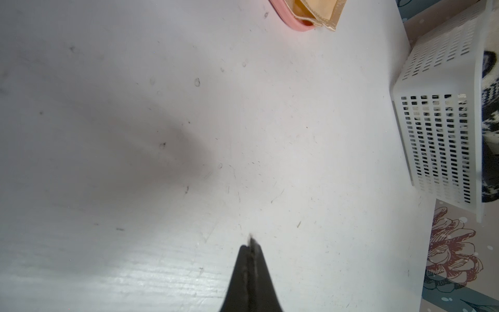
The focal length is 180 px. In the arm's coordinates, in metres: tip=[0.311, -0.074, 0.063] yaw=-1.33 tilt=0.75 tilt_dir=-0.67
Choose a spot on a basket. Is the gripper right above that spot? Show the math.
Basket: pixel (437, 135)
Where the gripper would land: (210, 221)
Error right in the image ≈ 0.393 m
Error up in the image ≈ 0.072 m
Image right, in the arm's axes = (cos(yaw), sin(yaw)) = (cos(-1.33), sin(-1.33)) = (0.238, -0.971)
Image up, in the arm's axes = (-sin(yaw), cos(yaw)) = (0.971, 0.238)
Move = error right × image right + error up × image up = 0.393 × (0.238, -0.971) + 0.072 × (0.971, 0.238) = (0.163, -0.364) m
Target = tip + move = (0.311, -0.074) + (0.163, -0.364) = (0.474, -0.438) m
Distance to move = √(0.163² + (-0.364)²) = 0.399 m
Lined up (within 0.02 m)? 0.399 ≥ 0.02, so no
